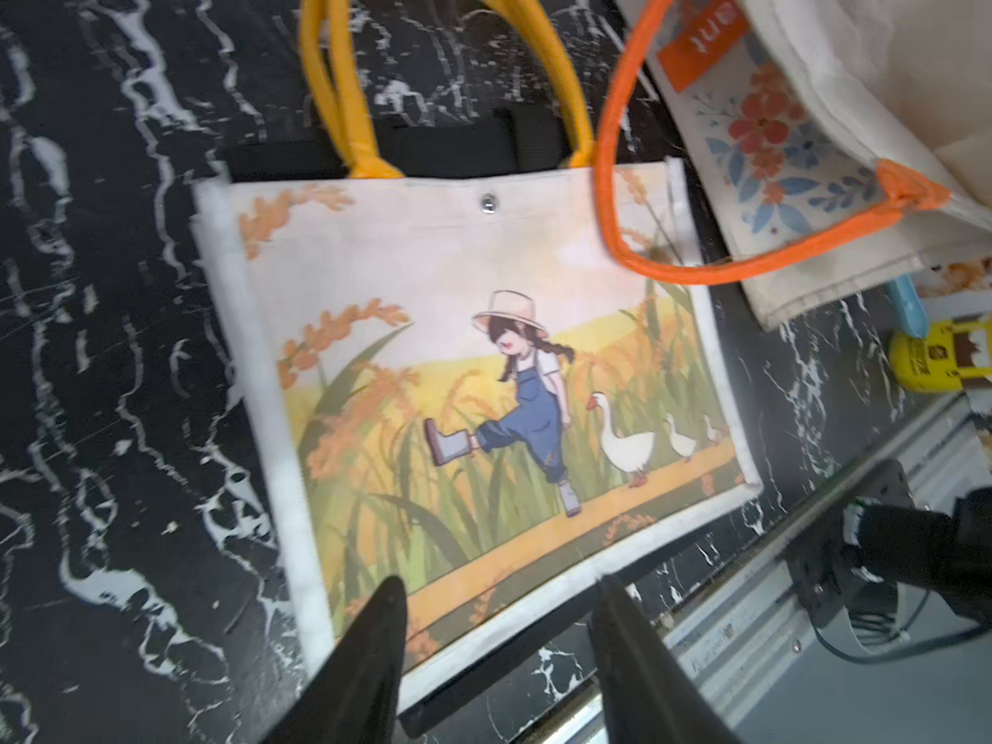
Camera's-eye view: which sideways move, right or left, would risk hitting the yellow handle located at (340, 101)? left
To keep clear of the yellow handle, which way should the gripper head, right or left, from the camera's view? right
